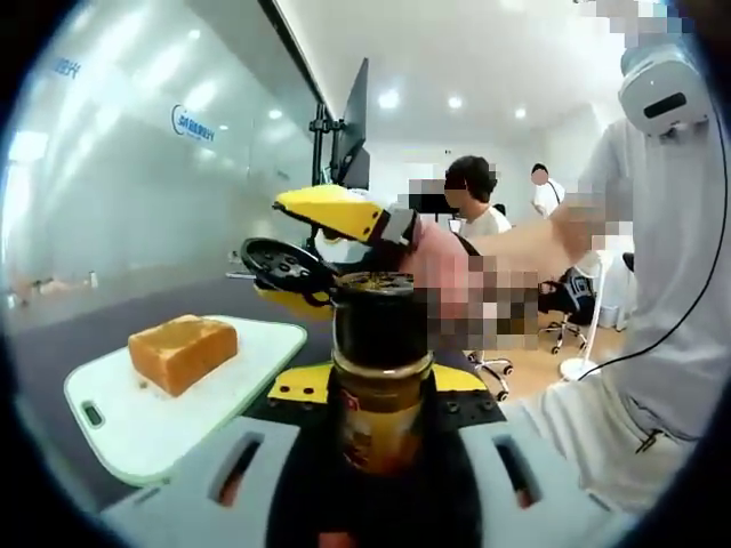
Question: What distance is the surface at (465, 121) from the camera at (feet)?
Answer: About 8.3 feet.

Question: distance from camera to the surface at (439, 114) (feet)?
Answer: About 8.2 feet.

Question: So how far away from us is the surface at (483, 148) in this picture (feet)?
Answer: About 10.3 feet.

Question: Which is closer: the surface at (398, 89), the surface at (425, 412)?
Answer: The surface at (425, 412).

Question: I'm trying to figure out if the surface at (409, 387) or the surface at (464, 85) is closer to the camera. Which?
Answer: The surface at (409, 387).

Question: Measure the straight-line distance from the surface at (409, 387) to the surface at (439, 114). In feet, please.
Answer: About 10.4 feet.

